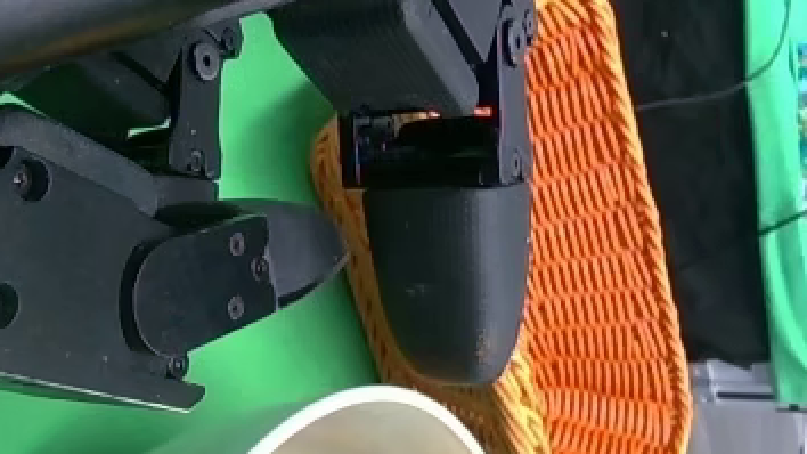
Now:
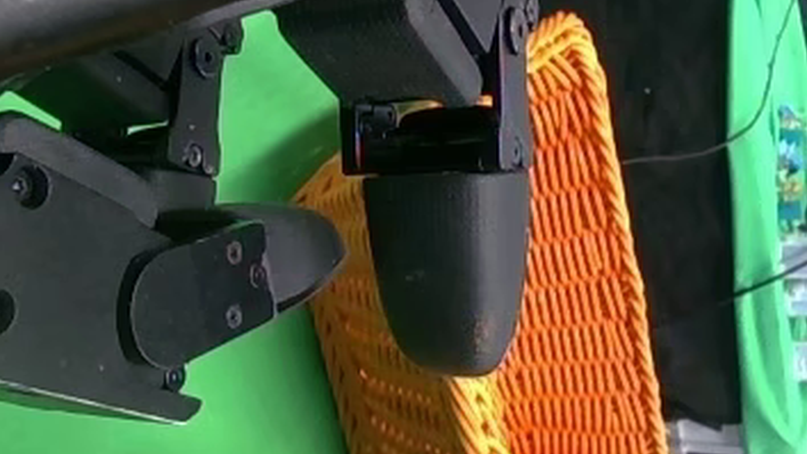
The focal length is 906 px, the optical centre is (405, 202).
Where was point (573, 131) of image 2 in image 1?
[583, 66]
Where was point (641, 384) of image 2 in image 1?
[660, 311]
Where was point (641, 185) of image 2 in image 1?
[661, 129]
